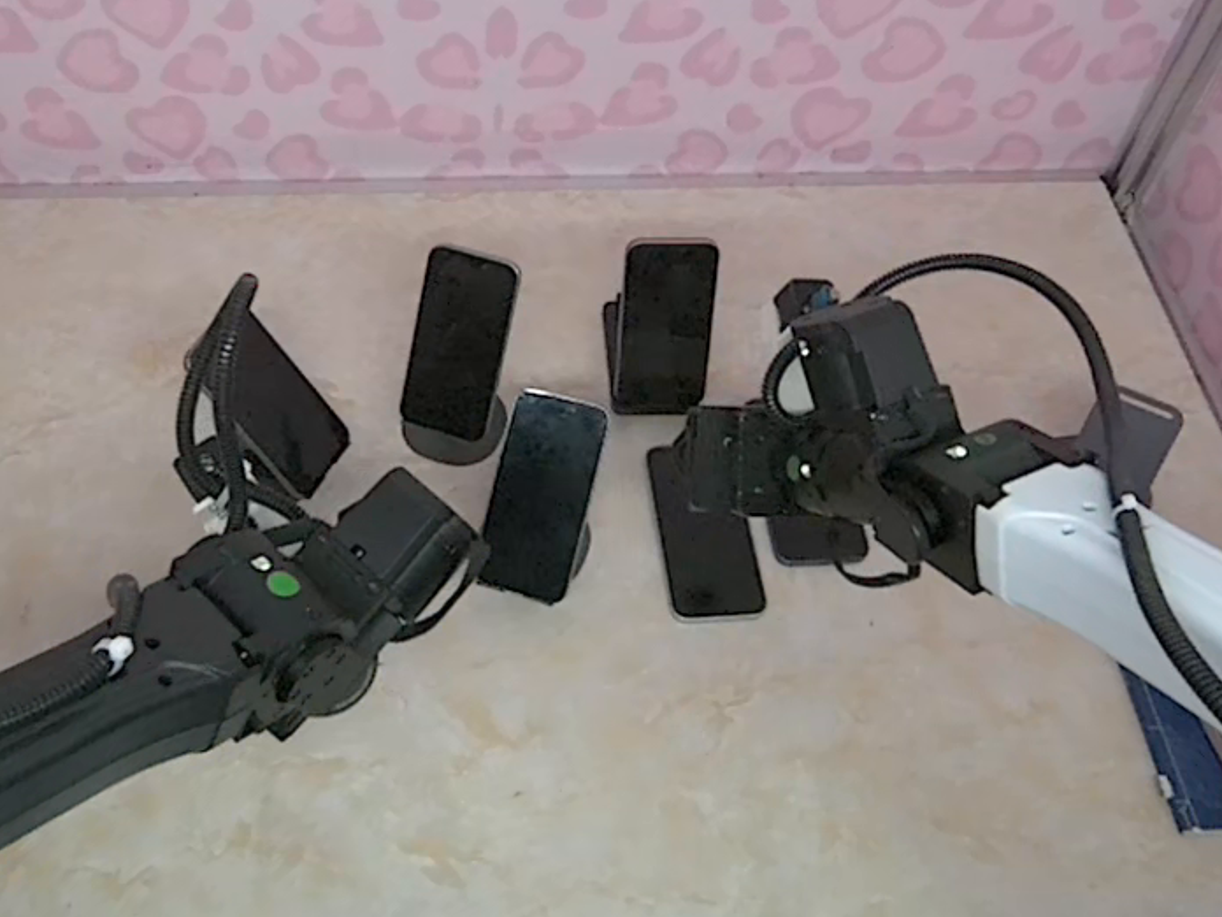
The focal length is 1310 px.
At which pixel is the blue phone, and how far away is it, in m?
(699, 483), 0.819 m
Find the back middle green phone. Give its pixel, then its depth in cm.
(464, 304), 96.8 cm
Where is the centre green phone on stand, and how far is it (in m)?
(548, 464), 0.940 m
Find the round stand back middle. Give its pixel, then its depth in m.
(439, 443), 1.044 m
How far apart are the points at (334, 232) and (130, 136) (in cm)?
21.2
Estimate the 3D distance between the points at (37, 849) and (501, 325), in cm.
46.8
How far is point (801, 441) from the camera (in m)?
0.783
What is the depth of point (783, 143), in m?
1.238
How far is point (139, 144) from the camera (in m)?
1.226
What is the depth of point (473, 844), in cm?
85.4
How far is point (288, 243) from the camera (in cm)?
118.8
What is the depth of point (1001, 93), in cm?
120.4
